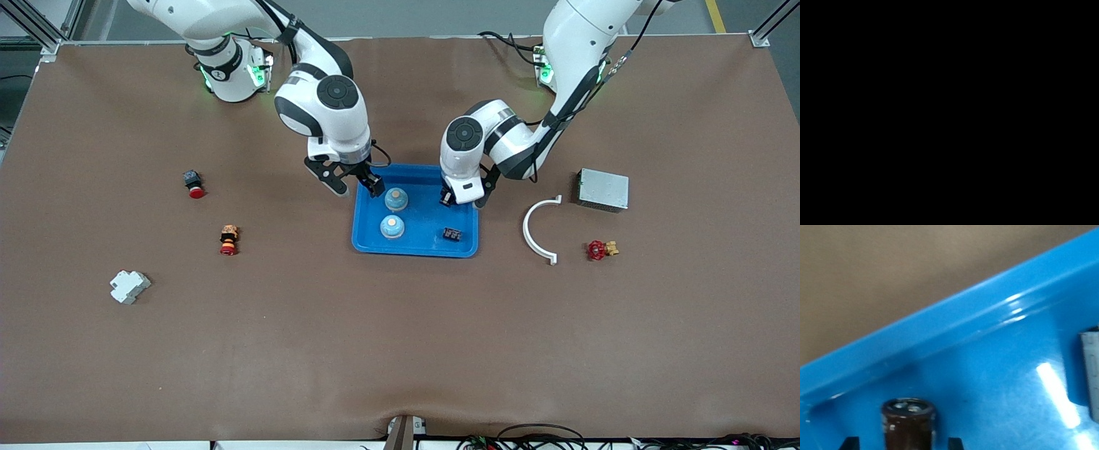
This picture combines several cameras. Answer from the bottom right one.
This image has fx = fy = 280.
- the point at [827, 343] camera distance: 16.1 cm
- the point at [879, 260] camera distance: 15.6 cm
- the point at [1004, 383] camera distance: 15.8 cm
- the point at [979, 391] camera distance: 15.9 cm
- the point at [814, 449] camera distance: 15.7 cm
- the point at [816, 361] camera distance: 13.3 cm
